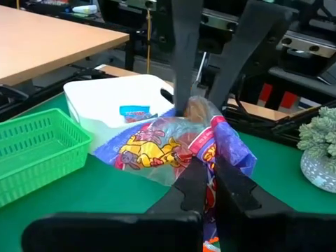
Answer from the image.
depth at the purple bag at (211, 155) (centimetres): 10.0
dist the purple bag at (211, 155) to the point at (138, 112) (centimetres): 40.3
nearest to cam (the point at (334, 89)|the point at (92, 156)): point at (92, 156)
